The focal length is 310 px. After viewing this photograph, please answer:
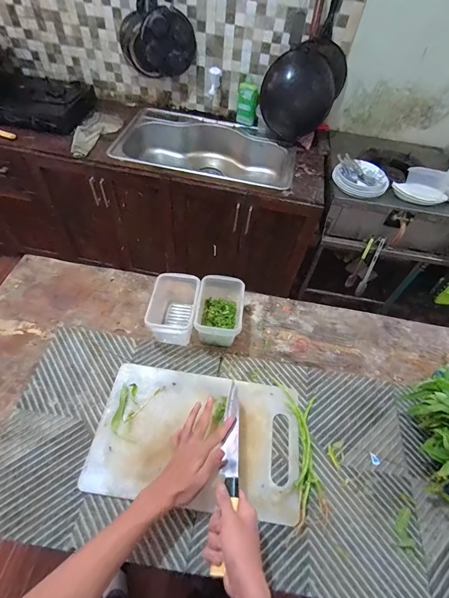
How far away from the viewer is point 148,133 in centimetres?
162.6

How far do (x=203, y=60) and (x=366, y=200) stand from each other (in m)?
1.03

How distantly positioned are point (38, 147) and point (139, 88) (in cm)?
62.2

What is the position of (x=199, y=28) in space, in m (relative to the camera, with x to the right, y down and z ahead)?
(-0.115, -1.230, 1.416)

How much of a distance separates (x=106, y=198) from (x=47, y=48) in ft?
3.08

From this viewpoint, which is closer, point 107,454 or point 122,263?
point 107,454

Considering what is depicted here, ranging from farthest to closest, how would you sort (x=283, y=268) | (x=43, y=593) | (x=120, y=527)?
(x=283, y=268) > (x=120, y=527) > (x=43, y=593)

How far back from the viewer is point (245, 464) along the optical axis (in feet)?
1.96

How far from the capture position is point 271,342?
0.78 m

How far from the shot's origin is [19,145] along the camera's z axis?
1405 millimetres

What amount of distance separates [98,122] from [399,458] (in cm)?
179.0

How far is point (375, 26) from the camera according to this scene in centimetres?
130.6

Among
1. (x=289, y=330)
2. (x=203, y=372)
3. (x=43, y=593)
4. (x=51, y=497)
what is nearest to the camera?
(x=43, y=593)

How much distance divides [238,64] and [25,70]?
1.16 meters

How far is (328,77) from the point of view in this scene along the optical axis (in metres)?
1.28

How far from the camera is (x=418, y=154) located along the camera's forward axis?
1501 millimetres

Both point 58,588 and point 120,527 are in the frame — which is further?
point 120,527

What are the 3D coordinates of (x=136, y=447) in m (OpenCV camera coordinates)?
(-0.171, 0.291, 0.608)

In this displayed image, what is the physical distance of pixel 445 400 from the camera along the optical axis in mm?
565

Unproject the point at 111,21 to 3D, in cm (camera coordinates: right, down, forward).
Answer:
(-53.7, -131.8, 147.6)

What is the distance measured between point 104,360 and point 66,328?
13.8 centimetres

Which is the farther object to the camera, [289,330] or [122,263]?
[122,263]

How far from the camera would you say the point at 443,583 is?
0.52 m
